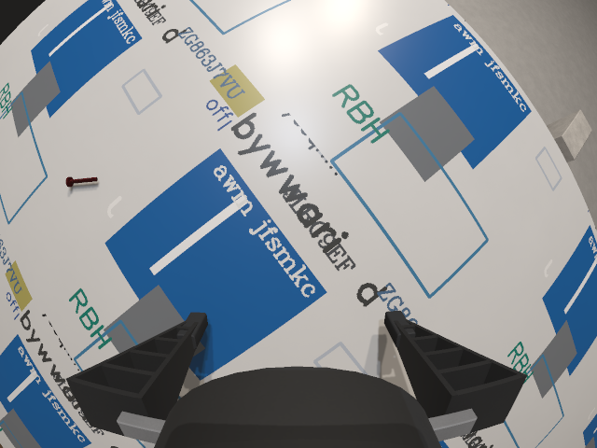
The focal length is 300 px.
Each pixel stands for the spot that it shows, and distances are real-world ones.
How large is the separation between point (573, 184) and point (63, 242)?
16.15 inches

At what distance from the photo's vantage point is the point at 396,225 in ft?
0.572

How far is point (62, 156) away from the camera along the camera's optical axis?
0.168 metres

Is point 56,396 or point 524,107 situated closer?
point 56,396

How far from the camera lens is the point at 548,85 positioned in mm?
1231

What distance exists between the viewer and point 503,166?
0.181 metres

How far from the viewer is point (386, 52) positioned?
0.183 m

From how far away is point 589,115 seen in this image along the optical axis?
48.92 inches

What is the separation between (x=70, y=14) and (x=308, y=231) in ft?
0.995

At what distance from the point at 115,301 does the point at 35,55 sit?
246 millimetres

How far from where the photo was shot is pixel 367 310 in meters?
0.170

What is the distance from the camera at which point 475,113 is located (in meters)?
0.183

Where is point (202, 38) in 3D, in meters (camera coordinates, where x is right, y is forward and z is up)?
(-0.068, 0.178, 0.132)

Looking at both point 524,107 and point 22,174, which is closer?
point 22,174

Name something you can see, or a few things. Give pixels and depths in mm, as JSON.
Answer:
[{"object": "bolt", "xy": [81, 180], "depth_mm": 163}]

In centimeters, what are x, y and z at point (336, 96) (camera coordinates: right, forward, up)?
(2.4, 17.9, 8.1)

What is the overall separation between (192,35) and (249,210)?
0.450ft
